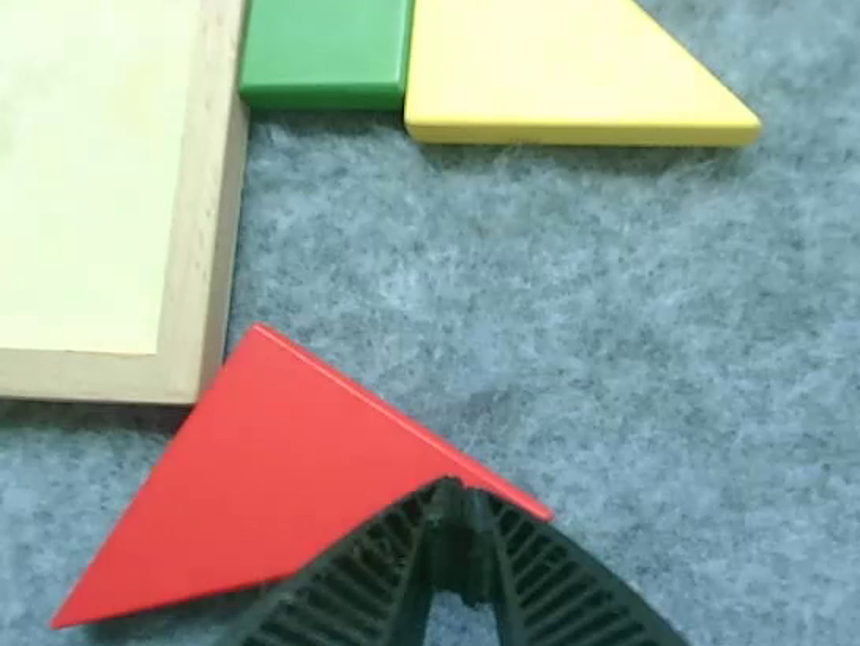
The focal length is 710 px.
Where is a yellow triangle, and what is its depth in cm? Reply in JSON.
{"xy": [512, 63], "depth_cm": 13.6}
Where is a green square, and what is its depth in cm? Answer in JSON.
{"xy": [325, 48], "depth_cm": 14.0}
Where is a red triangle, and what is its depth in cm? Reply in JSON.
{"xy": [291, 455], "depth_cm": 12.8}
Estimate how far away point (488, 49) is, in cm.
13.7
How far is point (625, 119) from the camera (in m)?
0.132
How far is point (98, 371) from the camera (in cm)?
13.4
